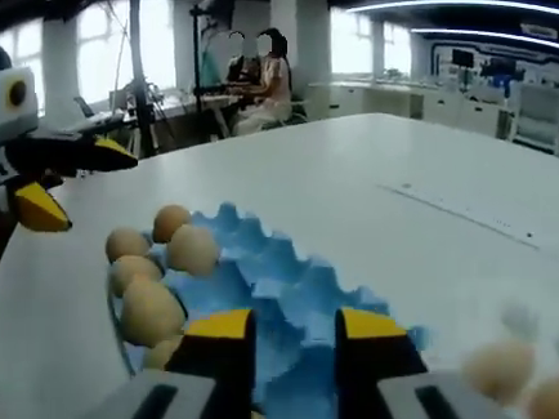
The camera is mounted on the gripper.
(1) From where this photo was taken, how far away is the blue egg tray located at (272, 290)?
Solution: The camera is 0.5 ft from the blue egg tray located at (272, 290).
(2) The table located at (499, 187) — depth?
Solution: I'd say 1.1 ft.
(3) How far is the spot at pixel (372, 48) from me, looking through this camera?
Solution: Approximately 16.9 ft.
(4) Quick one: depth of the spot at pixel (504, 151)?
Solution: I'd estimate 1.7 ft.
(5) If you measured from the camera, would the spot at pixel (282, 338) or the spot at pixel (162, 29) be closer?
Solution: The spot at pixel (282, 338) is in front.
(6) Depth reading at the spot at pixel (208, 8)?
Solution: The camera is 4.7 ft from the spot at pixel (208, 8).
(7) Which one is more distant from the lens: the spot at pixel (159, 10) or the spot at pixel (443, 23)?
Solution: The spot at pixel (443, 23), it's more distant.
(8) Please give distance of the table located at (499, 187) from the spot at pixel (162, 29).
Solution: About 15.7 ft, straight-line.
